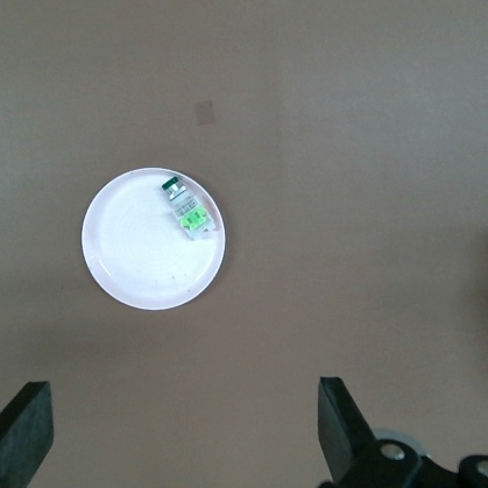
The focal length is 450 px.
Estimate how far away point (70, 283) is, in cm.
60.4
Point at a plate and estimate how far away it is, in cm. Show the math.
Location: (141, 256)
Opposite edges: (82, 238), (225, 238)
Size in the image = 225 - 82 = 143 px
Physical size ≈ 18.6 cm
Depth = focal length * physical size / size in the image = 450 * 18.6 / 143 = 58.5 cm
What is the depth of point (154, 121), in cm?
58.9
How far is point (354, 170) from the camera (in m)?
0.594
